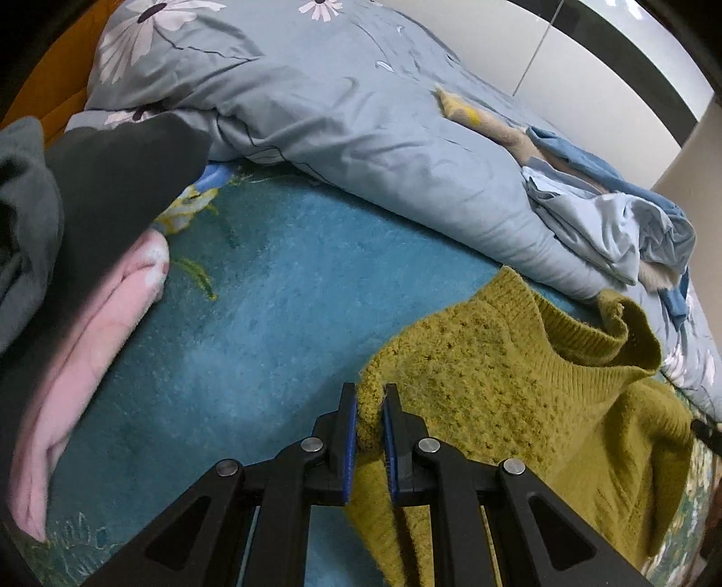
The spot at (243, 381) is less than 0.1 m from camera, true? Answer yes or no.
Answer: No
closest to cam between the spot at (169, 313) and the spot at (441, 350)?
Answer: the spot at (441, 350)
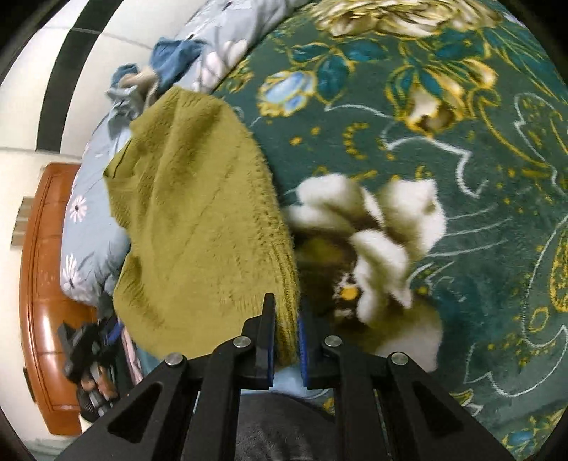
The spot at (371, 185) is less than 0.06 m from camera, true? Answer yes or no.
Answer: No
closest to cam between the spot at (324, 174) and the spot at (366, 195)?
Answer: the spot at (366, 195)
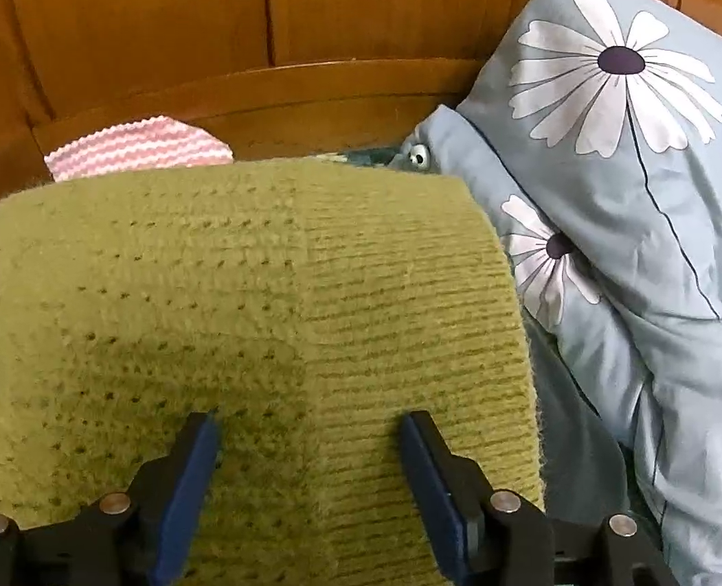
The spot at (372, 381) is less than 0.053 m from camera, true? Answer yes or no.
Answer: No
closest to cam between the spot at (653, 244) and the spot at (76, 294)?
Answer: the spot at (76, 294)
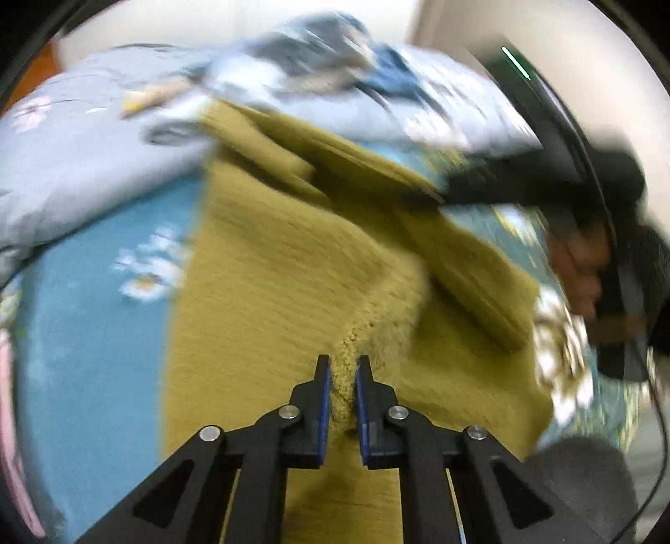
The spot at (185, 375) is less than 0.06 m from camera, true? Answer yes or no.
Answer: No
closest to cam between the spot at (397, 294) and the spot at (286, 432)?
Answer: the spot at (286, 432)
